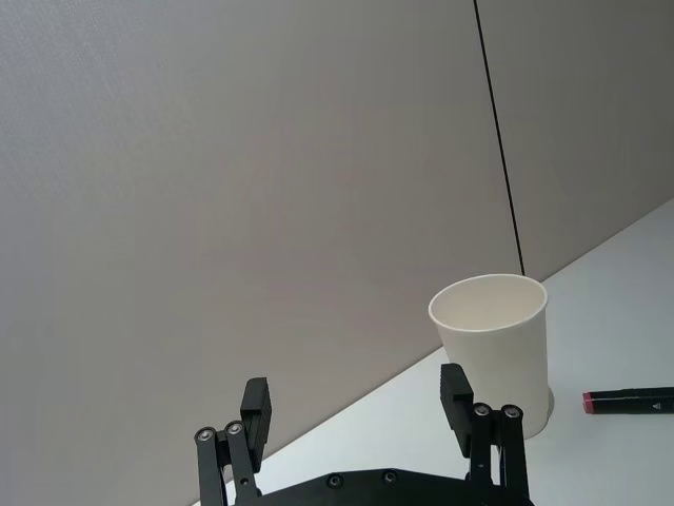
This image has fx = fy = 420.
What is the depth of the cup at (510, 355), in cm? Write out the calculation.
True size ≈ 7.2 cm
Endpoints: (449, 359), (547, 354)
Apparent size = √((547 - 449)² + (359 - 354)²) = 98 px
Distance = focal length × true size / apparent size = 420 × 7.2 / 98 = 30.9 cm
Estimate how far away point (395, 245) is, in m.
0.43
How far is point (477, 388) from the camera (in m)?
0.31
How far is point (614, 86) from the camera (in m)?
0.55
